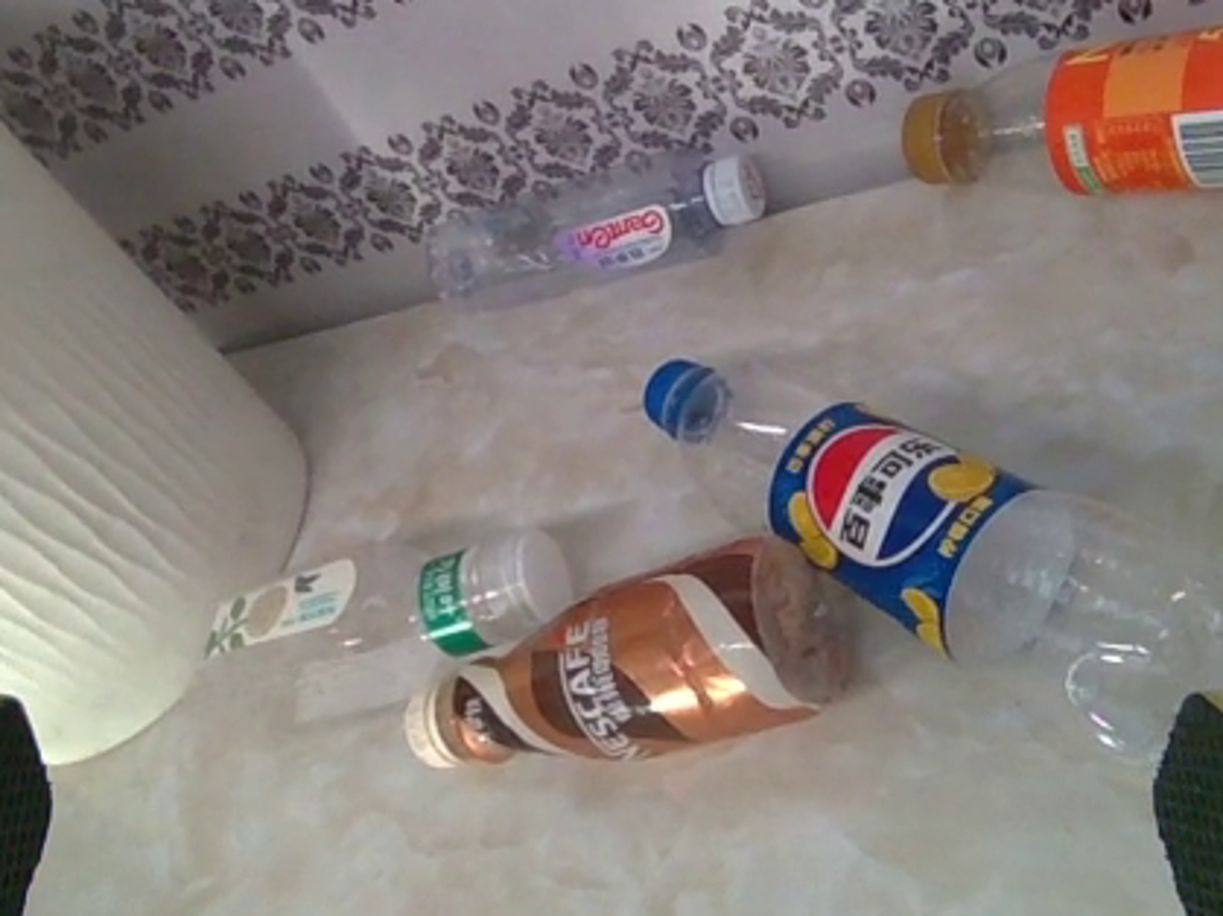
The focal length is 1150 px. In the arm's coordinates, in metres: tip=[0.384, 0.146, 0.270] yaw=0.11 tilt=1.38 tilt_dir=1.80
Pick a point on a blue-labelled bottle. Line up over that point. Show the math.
Blue-labelled bottle: at (996, 567)
Spot straight below the gripper: below the picture
Gap right in the picture ≈ 0.008 m
Gap up in the picture ≈ 0.156 m
Picture right, in the arm's axes = (cos(yaw), sin(yaw)) = (cos(0.11), sin(0.11)) = (0.994, 0.110)
Picture up, in the arm's axes = (-sin(yaw), cos(yaw)) = (-0.110, 0.994)
Move = gap right × picture right + gap up × picture up = 0.008 × (0.994, 0.110) + 0.156 × (-0.110, 0.994) = (-0.009, 0.156) m
Target = tip + move = (0.384, 0.146) + (-0.009, 0.156) = (0.375, 0.302) m
Distance to move = √((-0.009)² + 0.156²) = 0.156 m
Lined up to begin with (within 0.02 m)? 0.156 ≥ 0.02, so no
